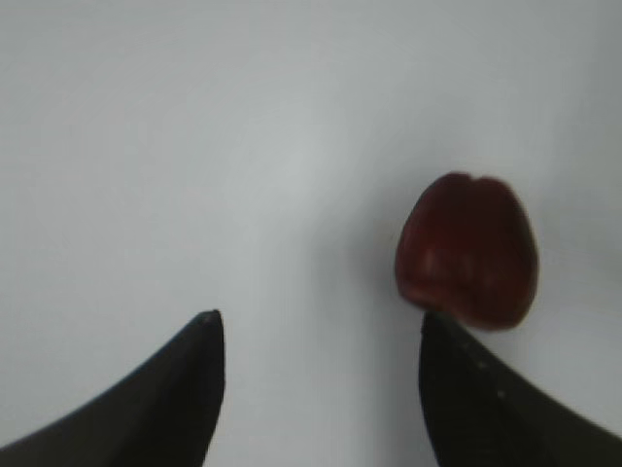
What is the depth value of the dark red apple located at (468,252)?
1) 48.4 cm
2) 23.1 cm
=> 2
How far does point (480,385) lie from the point of view of this shot?
1) 5.3 cm
2) 8.9 cm
=> 2
Point (436,161) closer than 50 cm to the lens?
1) Yes
2) No
=> 1
Point (201,72) is how far from the camera?
1) 30.4 cm
2) 17.6 cm
3) 52.5 cm
4) 10.2 cm
=> 1
